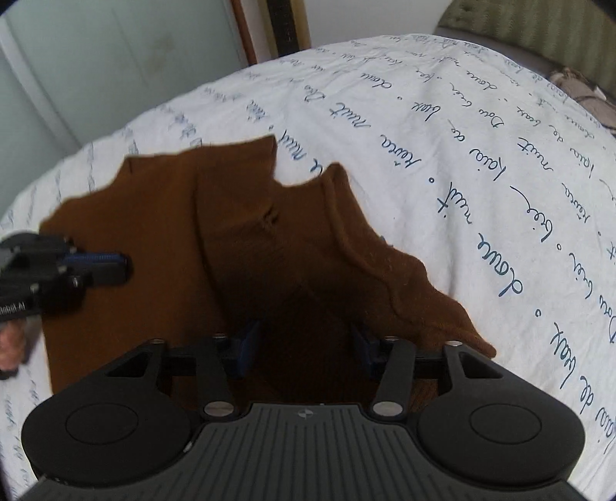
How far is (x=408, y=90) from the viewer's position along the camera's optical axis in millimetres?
257

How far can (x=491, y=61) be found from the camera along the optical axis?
28.2 centimetres

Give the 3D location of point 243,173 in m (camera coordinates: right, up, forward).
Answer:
(-0.051, 0.068, 0.219)

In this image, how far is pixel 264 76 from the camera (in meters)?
0.36

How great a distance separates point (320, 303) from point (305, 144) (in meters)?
0.14

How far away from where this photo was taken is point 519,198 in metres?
0.18

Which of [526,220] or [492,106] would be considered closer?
[526,220]

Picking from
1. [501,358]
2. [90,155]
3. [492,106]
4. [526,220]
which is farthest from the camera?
[90,155]

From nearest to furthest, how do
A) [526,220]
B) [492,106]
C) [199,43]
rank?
[526,220], [492,106], [199,43]

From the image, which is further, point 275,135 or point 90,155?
point 90,155

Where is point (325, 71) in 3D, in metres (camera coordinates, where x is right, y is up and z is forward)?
(0.026, 0.252, 0.329)

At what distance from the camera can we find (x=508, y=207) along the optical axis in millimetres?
182

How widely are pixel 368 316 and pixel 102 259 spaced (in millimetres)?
189

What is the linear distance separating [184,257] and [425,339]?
16.1 centimetres

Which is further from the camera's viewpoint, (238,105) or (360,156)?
(238,105)

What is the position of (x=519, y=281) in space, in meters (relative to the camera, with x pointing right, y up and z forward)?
(0.146, -0.016, 0.158)

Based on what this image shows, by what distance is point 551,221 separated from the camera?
17.3 cm

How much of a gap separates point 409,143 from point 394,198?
0.06m

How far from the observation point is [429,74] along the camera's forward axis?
0.889ft

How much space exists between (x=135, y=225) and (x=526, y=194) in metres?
0.33

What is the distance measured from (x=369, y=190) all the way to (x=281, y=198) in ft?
0.21

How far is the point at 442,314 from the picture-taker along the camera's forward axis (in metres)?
0.15

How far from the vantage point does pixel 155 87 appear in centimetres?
67.0
